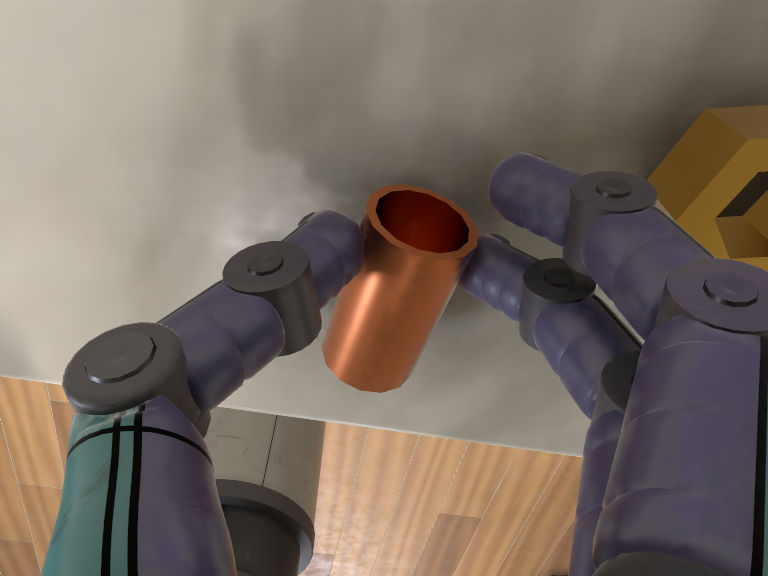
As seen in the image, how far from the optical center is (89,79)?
0.308 feet

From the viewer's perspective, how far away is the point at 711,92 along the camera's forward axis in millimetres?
94

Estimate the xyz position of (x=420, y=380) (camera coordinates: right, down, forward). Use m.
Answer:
(0.008, 0.021, 0.132)

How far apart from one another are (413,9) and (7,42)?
2.51 inches

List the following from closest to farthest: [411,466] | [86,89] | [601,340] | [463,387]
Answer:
1. [601,340]
2. [86,89]
3. [463,387]
4. [411,466]

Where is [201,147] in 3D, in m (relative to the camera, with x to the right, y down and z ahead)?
(-0.032, -0.024, 0.100)

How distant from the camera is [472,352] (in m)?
0.127

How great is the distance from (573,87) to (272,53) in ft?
0.160

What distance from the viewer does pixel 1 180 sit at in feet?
0.342

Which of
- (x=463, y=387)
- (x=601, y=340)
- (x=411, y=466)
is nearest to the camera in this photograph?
(x=601, y=340)

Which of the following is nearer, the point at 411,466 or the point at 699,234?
the point at 699,234

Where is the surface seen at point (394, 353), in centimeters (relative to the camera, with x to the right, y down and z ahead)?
(0.2, 1.1, 10.1)

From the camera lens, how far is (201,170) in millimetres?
103

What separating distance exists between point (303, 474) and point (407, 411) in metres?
0.437

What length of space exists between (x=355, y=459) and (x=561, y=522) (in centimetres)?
59.5

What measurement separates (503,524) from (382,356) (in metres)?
1.592

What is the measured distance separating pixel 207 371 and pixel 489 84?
0.205 feet

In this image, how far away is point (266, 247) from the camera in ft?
0.275

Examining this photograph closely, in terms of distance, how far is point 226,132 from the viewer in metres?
0.099

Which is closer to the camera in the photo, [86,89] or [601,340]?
[601,340]

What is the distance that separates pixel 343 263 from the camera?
87 millimetres

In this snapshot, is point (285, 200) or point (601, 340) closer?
point (601, 340)

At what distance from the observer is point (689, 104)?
3.76 inches
